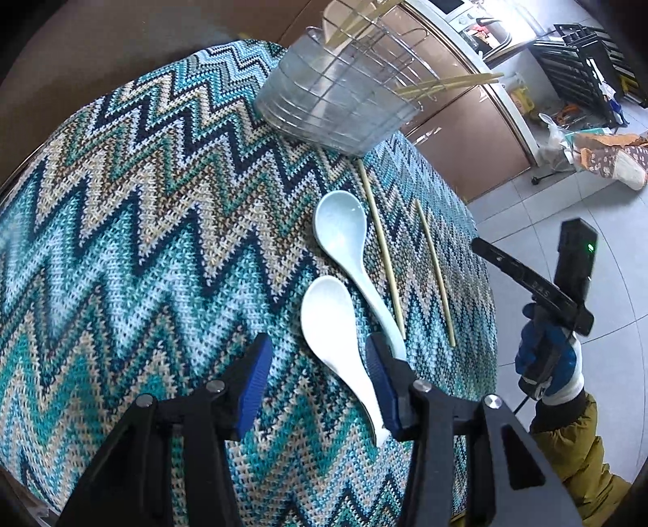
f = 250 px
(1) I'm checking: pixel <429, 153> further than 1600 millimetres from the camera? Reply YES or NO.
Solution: NO
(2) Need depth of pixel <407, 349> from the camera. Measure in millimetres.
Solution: It's 200 millimetres away.
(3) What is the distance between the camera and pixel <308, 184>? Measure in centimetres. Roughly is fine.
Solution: Estimated at 20 centimetres.
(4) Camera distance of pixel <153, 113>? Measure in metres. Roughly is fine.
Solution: It's roughly 0.13 metres from the lens.
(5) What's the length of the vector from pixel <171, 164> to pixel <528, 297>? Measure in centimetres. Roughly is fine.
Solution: The distance is about 101 centimetres.
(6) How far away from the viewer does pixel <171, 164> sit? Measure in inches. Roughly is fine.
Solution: Close to 5 inches.
